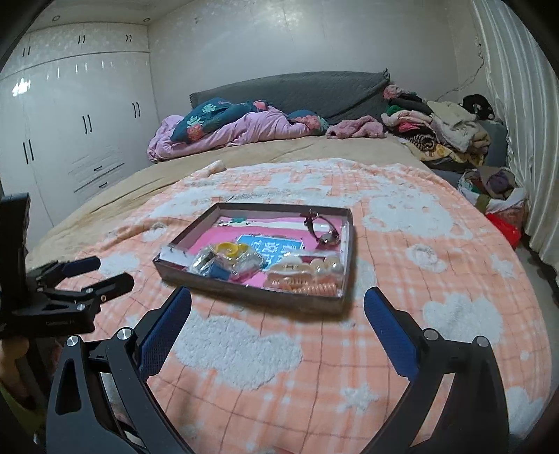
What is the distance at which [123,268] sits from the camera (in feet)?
1.19

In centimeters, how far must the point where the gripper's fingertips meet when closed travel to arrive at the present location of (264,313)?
15.7

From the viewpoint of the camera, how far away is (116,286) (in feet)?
0.45

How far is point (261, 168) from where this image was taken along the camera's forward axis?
2.722 ft

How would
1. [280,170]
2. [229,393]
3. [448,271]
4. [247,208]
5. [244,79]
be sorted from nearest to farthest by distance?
[229,393] < [448,271] < [247,208] < [280,170] < [244,79]

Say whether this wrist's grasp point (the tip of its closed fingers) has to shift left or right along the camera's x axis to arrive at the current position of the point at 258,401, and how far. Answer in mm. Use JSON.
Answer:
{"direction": "left", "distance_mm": 21}

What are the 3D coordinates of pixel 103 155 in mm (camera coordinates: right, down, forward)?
(-1975, -838, 1718)

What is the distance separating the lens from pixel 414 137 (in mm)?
1247

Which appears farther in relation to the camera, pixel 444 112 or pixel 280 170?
pixel 444 112

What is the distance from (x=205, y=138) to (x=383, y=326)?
5.610 feet

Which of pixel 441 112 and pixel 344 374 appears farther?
pixel 441 112

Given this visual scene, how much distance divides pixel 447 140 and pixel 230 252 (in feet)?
5.65

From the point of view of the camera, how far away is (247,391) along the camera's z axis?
0.585ft

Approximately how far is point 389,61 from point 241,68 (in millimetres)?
1597

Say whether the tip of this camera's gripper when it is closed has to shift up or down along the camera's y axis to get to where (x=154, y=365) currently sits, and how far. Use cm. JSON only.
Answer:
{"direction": "down", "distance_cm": 1.8}

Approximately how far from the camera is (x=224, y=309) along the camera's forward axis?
0.28 metres

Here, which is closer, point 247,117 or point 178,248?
point 178,248

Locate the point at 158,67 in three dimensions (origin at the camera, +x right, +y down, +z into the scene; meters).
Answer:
(-1.686, -2.290, 2.009)

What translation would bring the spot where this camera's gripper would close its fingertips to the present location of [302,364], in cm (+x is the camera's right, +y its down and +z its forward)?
(2.7, 11.2, 7.3)

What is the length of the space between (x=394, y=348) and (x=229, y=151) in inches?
57.68

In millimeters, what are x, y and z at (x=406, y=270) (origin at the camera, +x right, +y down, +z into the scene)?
(197, 63, 281)

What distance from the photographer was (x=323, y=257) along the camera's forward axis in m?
0.31

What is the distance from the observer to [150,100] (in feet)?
7.23

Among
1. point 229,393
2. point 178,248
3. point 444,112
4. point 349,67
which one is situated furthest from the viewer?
point 349,67

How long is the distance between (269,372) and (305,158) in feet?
2.93

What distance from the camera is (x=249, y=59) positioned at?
1.81 m

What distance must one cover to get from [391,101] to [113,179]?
299.1 cm
